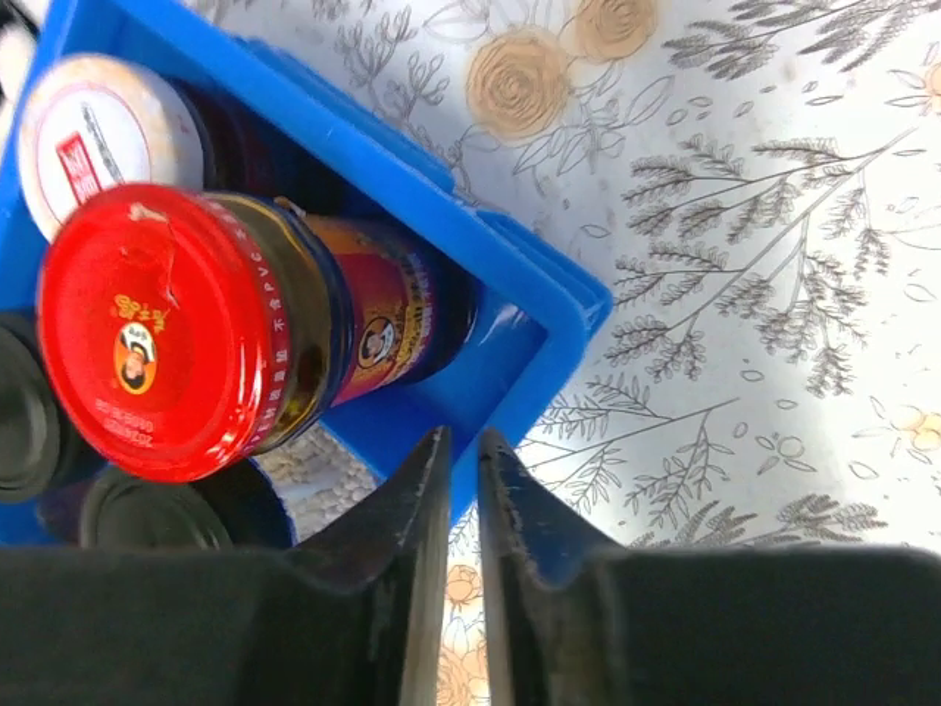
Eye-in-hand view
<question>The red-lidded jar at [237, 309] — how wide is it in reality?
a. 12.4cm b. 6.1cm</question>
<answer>b. 6.1cm</answer>
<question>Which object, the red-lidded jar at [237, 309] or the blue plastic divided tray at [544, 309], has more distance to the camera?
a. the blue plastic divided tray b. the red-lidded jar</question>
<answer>a. the blue plastic divided tray</answer>
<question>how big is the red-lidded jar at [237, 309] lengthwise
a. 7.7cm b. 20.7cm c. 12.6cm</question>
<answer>c. 12.6cm</answer>
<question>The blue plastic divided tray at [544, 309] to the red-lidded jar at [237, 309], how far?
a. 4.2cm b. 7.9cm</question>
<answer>b. 7.9cm</answer>
